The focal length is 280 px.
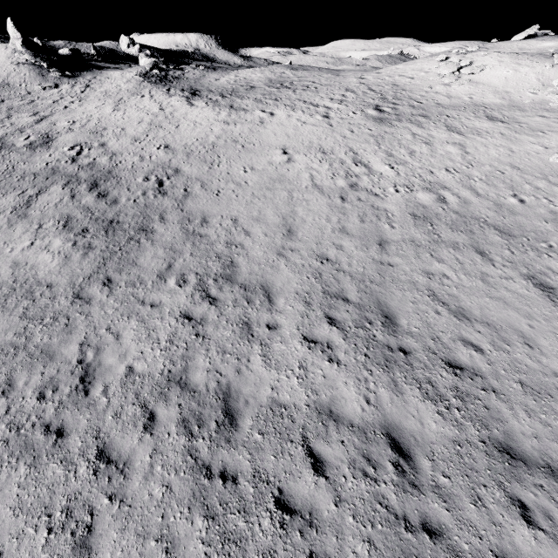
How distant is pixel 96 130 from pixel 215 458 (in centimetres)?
2492

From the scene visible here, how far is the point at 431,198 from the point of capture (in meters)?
14.8

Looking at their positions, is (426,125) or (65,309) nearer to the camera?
(65,309)

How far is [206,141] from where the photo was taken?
65.3ft

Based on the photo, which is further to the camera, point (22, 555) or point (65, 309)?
point (65, 309)

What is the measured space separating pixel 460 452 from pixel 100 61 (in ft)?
262

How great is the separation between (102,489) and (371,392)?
649 centimetres

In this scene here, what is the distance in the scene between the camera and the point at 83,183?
15477mm

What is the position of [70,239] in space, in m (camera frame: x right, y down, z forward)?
(-9.03, -1.72, 12.06)

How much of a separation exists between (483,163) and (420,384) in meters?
16.0

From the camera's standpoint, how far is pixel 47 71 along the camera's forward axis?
106 feet

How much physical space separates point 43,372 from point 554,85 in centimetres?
3729

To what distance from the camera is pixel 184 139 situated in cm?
2016

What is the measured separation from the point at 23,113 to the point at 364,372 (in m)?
34.3

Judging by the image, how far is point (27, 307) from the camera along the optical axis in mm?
9453

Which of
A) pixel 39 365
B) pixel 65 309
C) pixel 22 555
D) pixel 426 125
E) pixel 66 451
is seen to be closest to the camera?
pixel 22 555

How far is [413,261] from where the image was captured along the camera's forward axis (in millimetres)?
11461

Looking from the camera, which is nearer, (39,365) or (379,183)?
(39,365)

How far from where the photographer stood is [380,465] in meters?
6.17

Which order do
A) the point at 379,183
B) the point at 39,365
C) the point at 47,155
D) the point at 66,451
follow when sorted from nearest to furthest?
1. the point at 66,451
2. the point at 39,365
3. the point at 379,183
4. the point at 47,155

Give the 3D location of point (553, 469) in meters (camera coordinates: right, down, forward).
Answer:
(6.00, 4.17, 6.10)

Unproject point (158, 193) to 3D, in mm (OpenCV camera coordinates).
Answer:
(-6445, -4584, 14891)

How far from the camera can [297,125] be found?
22219 millimetres
